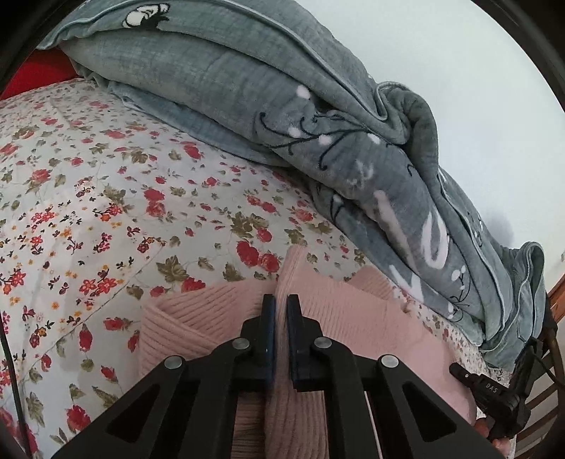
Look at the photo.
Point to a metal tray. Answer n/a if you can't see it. n/a
Does the spot at (455,284) fall at a range of less than 14 cm from the camera? (yes/no) No.
How far does the camera sit from the floral bed sheet at pixel (106,212) (centimetres)? Digits only. Answer n/a if you can't see it. 11.2
